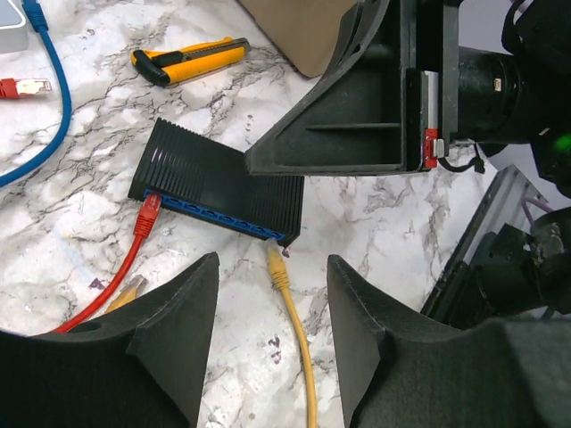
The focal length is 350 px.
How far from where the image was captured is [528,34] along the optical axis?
0.19 metres

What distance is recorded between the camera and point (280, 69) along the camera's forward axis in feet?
1.43

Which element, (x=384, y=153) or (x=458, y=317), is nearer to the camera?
(x=384, y=153)

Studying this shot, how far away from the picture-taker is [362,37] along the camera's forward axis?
17.7 cm

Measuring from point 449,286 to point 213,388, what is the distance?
28.6 centimetres

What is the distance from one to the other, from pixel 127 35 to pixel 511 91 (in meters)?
0.34

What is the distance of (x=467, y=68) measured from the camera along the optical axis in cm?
19.2

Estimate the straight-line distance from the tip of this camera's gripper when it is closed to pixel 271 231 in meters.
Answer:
0.15

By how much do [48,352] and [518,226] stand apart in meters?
0.63

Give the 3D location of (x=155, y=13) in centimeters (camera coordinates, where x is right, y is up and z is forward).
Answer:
(-14.5, 22.3, 37.7)

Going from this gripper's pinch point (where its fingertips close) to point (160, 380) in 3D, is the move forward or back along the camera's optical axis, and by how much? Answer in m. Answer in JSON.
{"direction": "back", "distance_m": 0.069}

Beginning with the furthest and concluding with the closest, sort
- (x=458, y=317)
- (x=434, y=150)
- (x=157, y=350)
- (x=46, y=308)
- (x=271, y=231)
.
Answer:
(x=458, y=317) → (x=271, y=231) → (x=46, y=308) → (x=434, y=150) → (x=157, y=350)

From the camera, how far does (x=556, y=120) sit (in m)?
0.23

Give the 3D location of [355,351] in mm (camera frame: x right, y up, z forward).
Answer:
(17, -33, 87)

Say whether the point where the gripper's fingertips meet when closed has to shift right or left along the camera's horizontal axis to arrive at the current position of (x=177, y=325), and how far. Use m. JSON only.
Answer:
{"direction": "left", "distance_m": 0.023}

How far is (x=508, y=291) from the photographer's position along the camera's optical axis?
0.38 meters

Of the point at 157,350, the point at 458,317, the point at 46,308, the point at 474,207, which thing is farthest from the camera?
the point at 474,207

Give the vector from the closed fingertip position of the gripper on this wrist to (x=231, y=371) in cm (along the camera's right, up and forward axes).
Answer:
(-3.4, -9.2, 10.2)

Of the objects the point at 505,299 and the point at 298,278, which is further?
the point at 505,299

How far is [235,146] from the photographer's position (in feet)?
1.14

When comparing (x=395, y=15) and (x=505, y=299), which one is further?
(x=505, y=299)

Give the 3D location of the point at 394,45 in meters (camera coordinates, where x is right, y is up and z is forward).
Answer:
(0.055, 0.089, 0.179)

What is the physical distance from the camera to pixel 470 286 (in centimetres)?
40.8

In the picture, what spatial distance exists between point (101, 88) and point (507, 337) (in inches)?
13.81

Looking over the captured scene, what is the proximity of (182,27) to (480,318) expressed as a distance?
1.537ft

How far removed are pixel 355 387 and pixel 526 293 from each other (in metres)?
0.36

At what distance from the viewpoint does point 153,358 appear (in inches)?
3.00
